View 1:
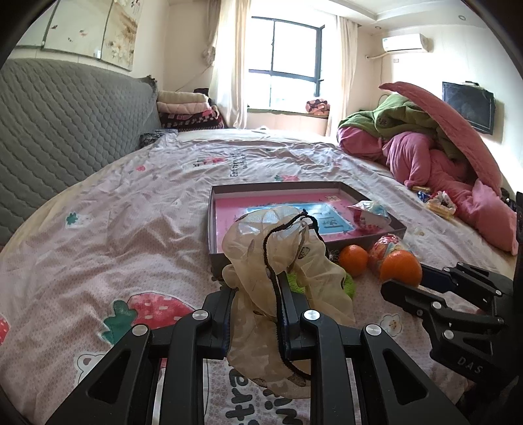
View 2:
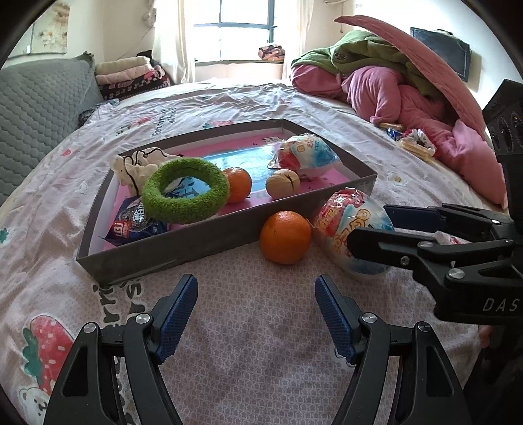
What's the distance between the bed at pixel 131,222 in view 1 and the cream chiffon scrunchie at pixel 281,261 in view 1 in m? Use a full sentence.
The distance separating the bed at pixel 131,222 in view 1 and the cream chiffon scrunchie at pixel 281,261 in view 1 is roughly 0.305 m.

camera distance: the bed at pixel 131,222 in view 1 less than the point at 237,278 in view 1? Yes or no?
No

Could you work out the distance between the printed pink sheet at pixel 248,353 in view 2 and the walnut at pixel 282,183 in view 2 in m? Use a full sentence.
The estimated distance from the walnut at pixel 282,183 in view 2 to the printed pink sheet at pixel 248,353 in view 2 is 0.140 m.

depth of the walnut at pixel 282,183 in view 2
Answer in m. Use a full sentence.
The walnut at pixel 282,183 in view 2 has a depth from the camera of 0.179 m.

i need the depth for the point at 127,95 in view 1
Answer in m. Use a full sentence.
The camera depth at the point at 127,95 in view 1 is 0.891 m.

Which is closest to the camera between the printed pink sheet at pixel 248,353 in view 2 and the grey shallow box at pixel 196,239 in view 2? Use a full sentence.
Weighing the printed pink sheet at pixel 248,353 in view 2 against the grey shallow box at pixel 196,239 in view 2 for camera distance, the nearer is the printed pink sheet.

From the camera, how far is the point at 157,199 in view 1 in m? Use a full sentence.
The photo places the point at 157,199 in view 1 at a depth of 0.377 m.

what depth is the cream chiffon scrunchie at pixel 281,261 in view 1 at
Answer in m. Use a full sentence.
The estimated depth of the cream chiffon scrunchie at pixel 281,261 in view 1 from the camera is 0.101 m.

